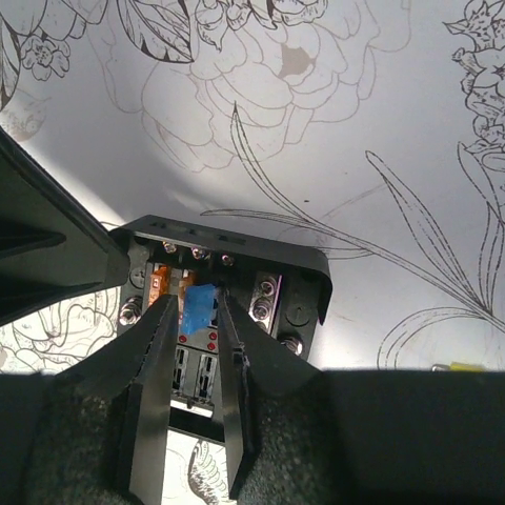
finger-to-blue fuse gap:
0.011 metres
